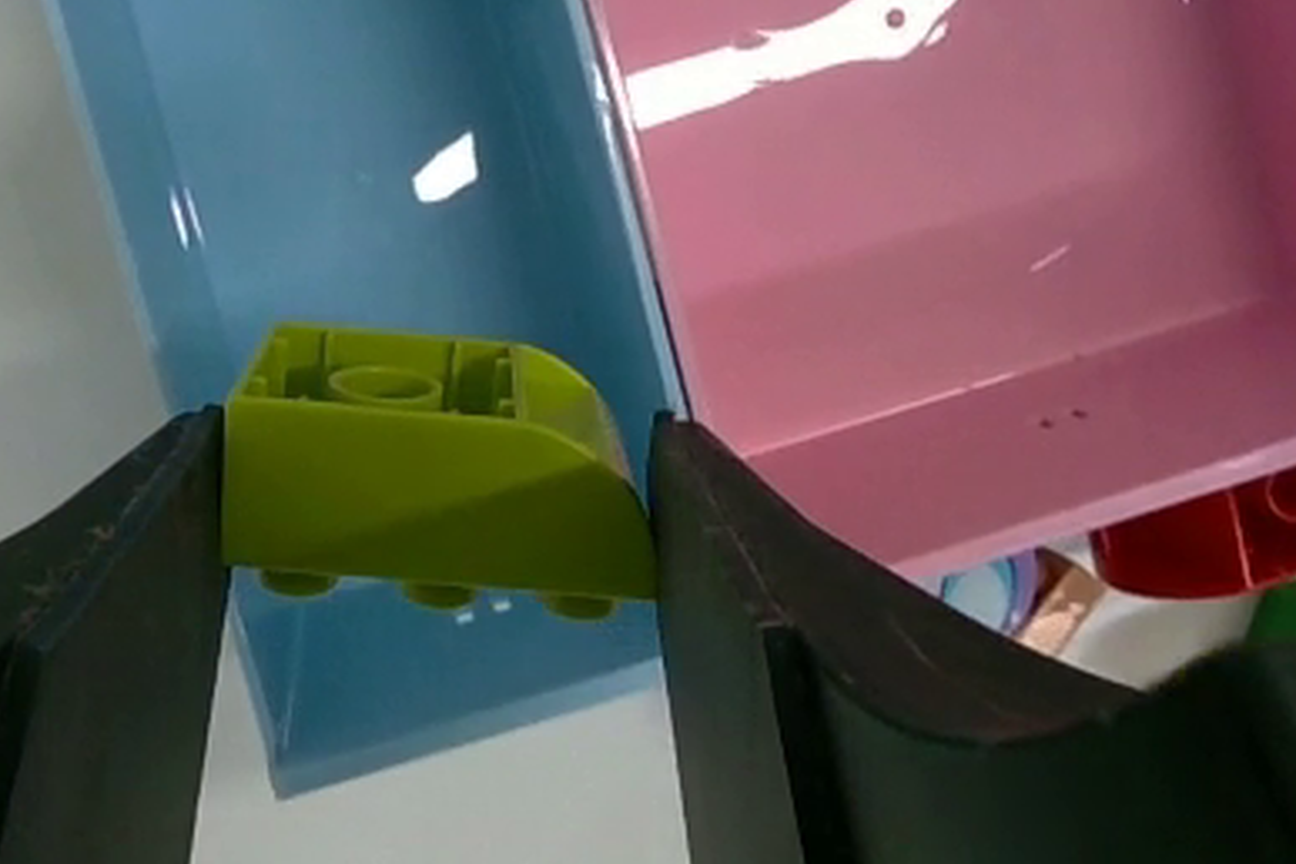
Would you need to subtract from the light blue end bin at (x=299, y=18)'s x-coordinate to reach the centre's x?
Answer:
no
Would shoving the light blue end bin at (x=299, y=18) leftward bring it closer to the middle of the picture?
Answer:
no
